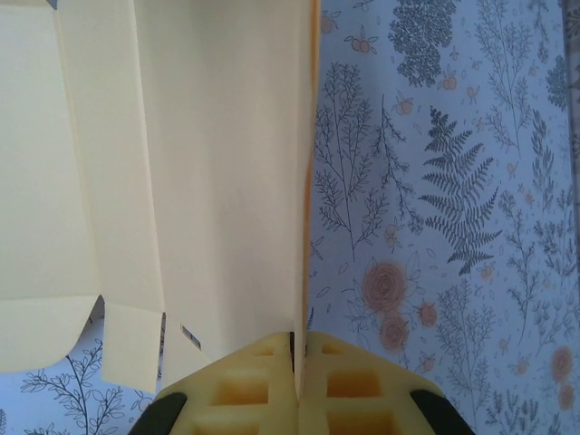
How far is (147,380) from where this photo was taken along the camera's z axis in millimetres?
186

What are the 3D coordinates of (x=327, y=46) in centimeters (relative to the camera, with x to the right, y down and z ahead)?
(2.7, -13.1, 27.1)

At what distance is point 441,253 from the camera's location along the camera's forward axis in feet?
1.052

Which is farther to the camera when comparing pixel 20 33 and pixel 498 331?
pixel 498 331

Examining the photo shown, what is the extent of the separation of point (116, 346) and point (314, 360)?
155 mm

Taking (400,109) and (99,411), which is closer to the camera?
(99,411)

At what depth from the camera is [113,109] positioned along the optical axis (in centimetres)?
15.7

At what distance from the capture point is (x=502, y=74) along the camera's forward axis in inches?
13.70

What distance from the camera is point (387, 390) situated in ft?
0.207

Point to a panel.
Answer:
[218,181]

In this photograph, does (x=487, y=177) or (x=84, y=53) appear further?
(x=487, y=177)

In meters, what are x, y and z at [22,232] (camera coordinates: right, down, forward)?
(-0.132, 0.007, 0.171)

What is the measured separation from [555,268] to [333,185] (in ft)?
0.967

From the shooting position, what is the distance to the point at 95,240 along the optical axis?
17.9 cm

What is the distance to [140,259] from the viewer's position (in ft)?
0.579

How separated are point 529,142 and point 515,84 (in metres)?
0.062

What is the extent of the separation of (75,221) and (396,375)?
0.171 metres

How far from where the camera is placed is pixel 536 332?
376mm
